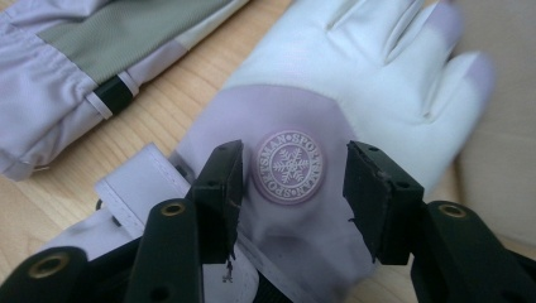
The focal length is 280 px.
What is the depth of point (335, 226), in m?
0.094
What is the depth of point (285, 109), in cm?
9.6
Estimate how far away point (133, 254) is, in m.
0.061
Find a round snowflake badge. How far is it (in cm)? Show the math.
Position in the image: (290, 166)
Endpoints: (288, 131), (288, 203)
Span in the image = 203 − 131 = 72 px
True span ≈ 2.4 cm
Depth = focal length × true span / span in the image = 280 × 2.4 / 72 = 9.3 cm
